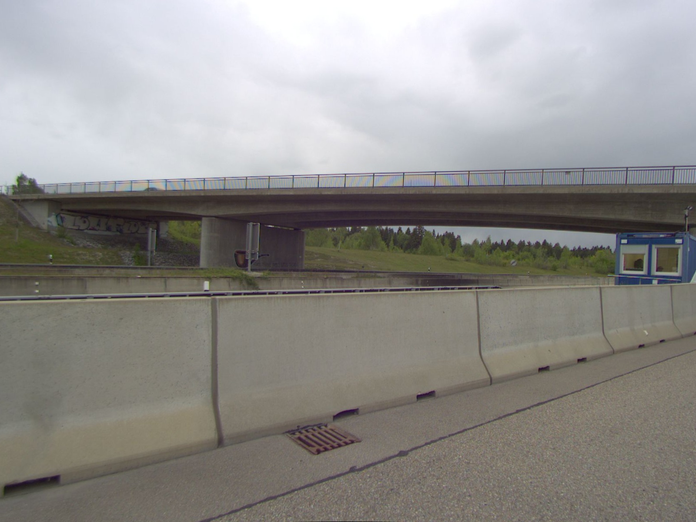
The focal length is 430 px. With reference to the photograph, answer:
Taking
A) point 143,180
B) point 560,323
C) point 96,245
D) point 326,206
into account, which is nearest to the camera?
point 560,323

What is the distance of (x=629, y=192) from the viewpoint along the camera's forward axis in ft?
91.0

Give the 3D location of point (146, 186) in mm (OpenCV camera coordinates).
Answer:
(-21037, -7418, 44850)

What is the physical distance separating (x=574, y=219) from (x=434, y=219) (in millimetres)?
13315

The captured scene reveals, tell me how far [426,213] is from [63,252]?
115 ft

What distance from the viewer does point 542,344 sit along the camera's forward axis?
646cm

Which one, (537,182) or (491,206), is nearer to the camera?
(537,182)

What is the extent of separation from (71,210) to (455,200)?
48.8 meters

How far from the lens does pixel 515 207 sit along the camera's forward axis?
32246 mm

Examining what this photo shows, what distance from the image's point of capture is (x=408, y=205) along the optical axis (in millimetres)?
35434

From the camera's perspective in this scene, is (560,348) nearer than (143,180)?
Yes

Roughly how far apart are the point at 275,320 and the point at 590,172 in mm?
30690

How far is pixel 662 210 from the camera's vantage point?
28.8m

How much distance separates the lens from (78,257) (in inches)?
1648

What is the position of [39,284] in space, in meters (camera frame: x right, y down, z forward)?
(-12.69, 0.94, 17.69)

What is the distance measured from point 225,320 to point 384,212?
38614 mm

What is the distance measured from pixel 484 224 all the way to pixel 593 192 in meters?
14.7

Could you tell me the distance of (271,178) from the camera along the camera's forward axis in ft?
127

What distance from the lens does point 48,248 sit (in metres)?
40.6

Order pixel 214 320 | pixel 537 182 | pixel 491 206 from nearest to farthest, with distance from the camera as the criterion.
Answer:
pixel 214 320 < pixel 537 182 < pixel 491 206

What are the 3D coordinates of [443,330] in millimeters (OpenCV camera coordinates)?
(1167, 819, 5217)

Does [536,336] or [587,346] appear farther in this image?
[587,346]

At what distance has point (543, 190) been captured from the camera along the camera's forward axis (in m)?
29.6
